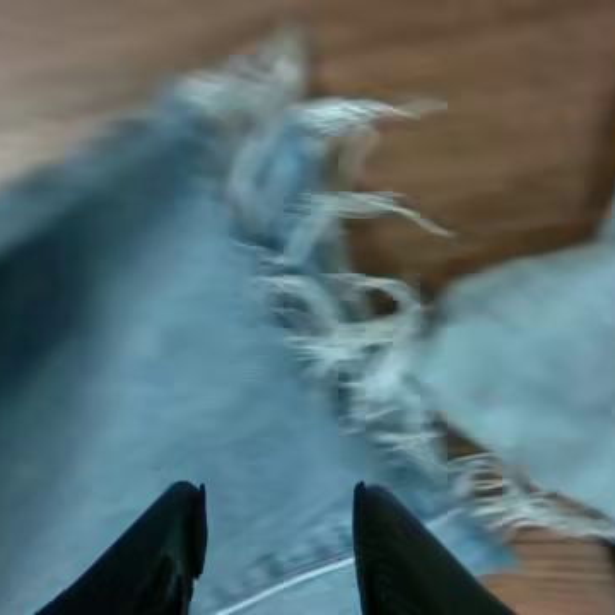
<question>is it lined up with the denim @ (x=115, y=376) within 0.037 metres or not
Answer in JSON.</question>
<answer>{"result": false}</answer>
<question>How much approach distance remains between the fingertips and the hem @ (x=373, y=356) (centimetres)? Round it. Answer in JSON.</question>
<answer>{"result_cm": 4}</answer>
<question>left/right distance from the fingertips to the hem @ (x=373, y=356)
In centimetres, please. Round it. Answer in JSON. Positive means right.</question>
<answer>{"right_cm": 2}</answer>
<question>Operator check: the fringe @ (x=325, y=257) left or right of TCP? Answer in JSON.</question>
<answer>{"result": "right"}</answer>
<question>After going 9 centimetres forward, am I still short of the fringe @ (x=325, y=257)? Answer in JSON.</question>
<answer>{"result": false}</answer>
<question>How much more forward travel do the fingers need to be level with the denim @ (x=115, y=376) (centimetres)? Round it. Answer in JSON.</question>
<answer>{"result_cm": 6}</answer>
